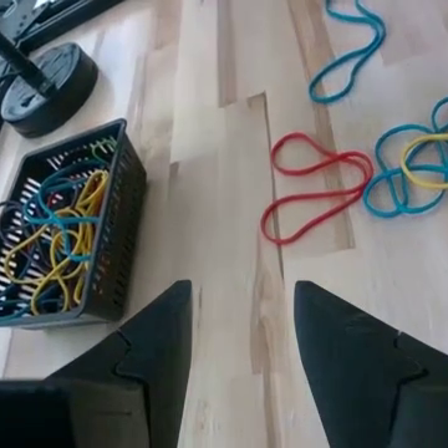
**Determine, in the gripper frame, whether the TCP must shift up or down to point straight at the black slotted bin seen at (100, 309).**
down

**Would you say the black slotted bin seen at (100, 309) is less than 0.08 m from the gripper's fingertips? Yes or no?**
no

